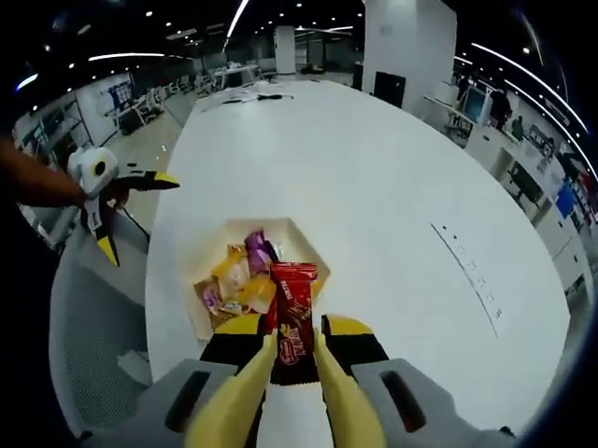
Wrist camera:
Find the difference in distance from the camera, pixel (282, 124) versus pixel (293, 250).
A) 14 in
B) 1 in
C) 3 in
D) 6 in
A)
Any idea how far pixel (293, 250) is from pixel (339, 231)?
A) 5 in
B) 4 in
B)
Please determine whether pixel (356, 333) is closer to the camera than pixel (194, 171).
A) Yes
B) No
A)
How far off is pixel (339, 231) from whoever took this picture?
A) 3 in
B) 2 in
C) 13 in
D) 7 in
C)
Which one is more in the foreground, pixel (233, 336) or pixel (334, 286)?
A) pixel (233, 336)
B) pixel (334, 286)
A)
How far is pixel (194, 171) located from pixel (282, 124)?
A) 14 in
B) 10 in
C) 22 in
A)
